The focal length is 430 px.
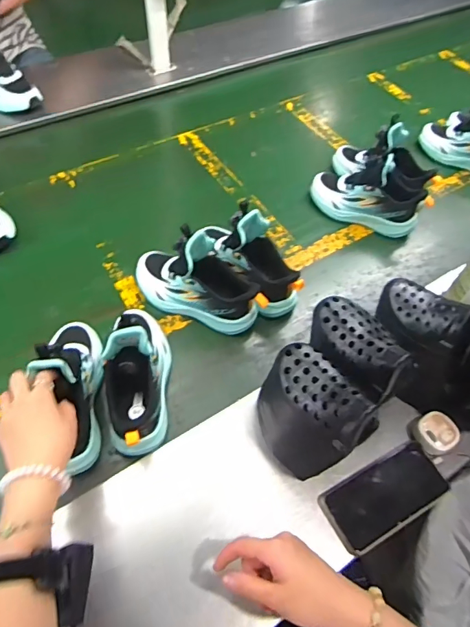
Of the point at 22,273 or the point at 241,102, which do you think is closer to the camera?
the point at 22,273

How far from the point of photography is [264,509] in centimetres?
53.4

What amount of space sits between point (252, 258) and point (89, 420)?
1.157 feet

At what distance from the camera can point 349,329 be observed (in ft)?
1.62

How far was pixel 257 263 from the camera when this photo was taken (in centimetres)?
71.6

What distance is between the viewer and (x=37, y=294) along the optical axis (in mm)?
703

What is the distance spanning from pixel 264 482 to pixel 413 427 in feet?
0.72

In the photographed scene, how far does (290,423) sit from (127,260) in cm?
42.5

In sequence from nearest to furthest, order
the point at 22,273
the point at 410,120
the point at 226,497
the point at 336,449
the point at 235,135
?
the point at 336,449, the point at 226,497, the point at 22,273, the point at 235,135, the point at 410,120

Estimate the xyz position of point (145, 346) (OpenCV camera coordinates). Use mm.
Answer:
(-110, 40, 531)

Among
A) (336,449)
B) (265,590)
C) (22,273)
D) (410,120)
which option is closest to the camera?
(265,590)

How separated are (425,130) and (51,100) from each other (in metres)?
1.08

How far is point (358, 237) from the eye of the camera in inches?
32.93

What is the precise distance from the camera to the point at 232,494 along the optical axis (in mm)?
552

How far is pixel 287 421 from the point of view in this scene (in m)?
0.50

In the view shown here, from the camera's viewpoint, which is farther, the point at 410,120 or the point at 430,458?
the point at 410,120

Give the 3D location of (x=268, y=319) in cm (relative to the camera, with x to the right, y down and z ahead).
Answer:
(5.5, 0.9, 70.3)

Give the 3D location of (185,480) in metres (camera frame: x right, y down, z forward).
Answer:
(-0.066, 0.223, 0.577)

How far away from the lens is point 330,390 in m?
0.46

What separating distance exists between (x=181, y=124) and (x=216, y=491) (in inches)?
40.04

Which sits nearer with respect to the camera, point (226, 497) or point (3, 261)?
point (226, 497)

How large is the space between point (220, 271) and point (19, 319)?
1.063 ft

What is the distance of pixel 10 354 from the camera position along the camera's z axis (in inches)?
25.29
